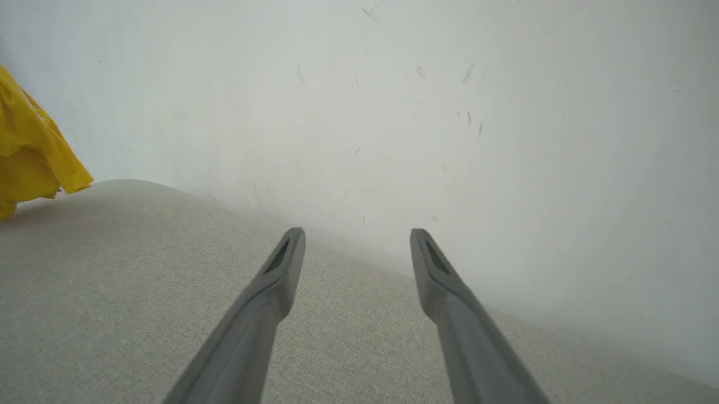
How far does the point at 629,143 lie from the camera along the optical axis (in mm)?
301

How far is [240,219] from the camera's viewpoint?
468mm

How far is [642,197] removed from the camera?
0.313 metres

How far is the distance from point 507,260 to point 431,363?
0.770 ft

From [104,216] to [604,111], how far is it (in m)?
0.671

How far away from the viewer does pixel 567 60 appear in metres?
0.300

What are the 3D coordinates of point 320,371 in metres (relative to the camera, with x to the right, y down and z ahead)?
(-0.030, 0.142, 0.227)

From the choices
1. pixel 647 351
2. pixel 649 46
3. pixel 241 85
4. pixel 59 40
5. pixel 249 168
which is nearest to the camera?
pixel 649 46

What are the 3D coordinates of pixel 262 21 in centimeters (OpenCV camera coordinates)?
(-15.6, -29.5, 45.3)

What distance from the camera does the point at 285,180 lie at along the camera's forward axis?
56.2 cm

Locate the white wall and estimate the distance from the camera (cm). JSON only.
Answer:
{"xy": [450, 111], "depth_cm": 37.5}

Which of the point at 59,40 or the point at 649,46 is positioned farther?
the point at 59,40

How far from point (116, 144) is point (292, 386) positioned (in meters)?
0.959

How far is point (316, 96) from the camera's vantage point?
1.504 feet

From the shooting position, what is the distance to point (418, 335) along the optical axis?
280 millimetres

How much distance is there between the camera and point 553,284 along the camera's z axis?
1.300ft

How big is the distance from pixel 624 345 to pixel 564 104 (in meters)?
0.358

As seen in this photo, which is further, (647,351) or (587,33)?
(647,351)

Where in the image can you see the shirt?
[28,151]
